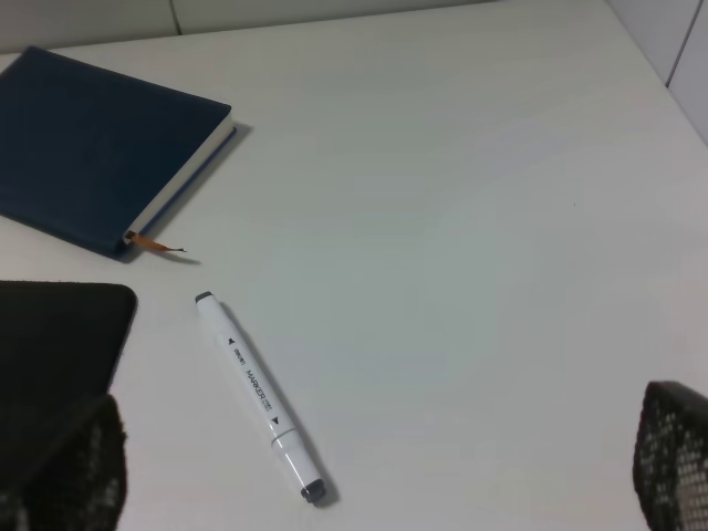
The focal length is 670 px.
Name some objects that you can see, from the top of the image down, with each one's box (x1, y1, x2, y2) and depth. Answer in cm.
- dark blue notebook: [0, 48, 235, 258], 51.6 cm
- white marker: [196, 292, 325, 503], 37.0 cm

